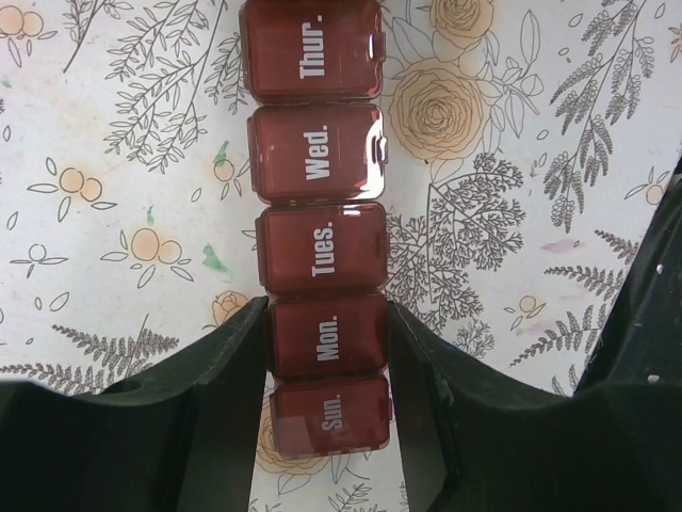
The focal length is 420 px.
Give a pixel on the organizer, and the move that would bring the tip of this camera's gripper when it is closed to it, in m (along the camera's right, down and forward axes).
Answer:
[319, 171], offset (-0.003, -0.044, -0.027)

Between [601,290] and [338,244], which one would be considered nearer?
[338,244]

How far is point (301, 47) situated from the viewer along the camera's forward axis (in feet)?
0.384

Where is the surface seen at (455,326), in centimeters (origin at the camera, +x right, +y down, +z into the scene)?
(5.3, 2.9, 17.9)

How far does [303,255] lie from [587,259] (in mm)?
131

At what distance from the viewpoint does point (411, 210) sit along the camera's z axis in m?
0.172

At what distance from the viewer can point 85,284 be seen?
0.164 metres

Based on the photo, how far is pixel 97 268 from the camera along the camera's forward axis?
164mm

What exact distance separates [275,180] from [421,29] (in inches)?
3.77

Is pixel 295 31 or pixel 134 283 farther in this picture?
pixel 134 283

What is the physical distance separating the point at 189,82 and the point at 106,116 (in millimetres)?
34

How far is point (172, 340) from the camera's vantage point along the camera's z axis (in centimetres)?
17.0

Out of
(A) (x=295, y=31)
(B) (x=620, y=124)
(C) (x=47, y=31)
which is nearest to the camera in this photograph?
(A) (x=295, y=31)

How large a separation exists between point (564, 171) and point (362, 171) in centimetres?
10.3

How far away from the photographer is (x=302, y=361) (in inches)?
5.20

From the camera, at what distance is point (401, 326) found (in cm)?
11.8

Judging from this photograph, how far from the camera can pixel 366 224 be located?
12.7 centimetres

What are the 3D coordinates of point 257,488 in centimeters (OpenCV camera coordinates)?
(-3.3, 9.8, 17.9)
